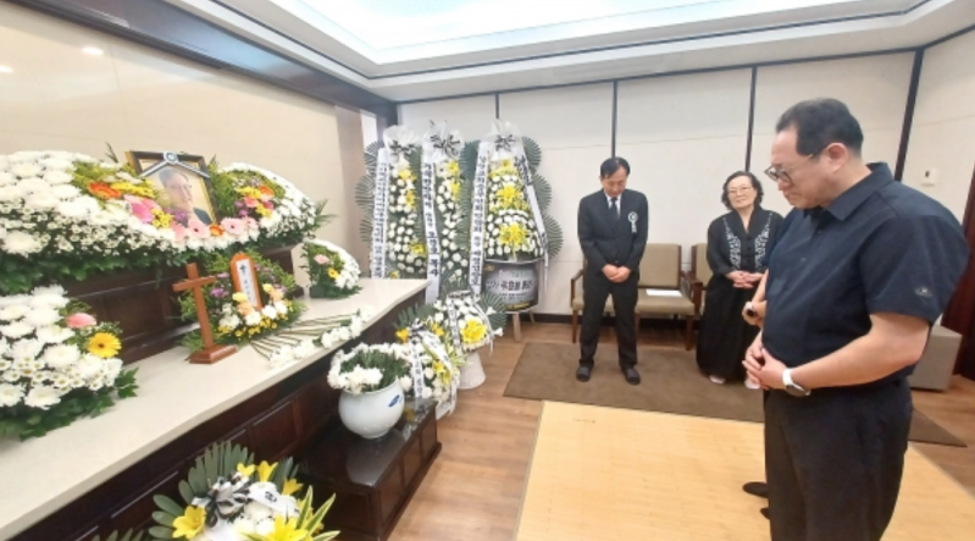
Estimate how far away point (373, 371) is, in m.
1.73
